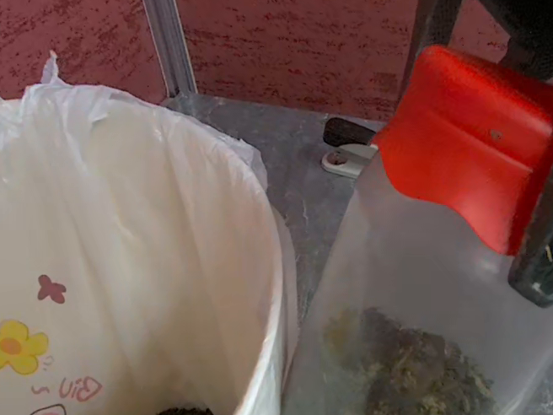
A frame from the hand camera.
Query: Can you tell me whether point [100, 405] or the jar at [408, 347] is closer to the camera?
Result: jar at [408, 347]
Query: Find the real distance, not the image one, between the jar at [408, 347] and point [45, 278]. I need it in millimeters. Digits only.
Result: 261
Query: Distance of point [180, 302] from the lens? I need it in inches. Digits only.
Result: 14.0
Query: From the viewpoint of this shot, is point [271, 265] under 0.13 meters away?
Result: no
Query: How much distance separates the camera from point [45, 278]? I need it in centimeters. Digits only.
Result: 35.0
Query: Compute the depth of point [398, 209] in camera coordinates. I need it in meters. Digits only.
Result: 0.138
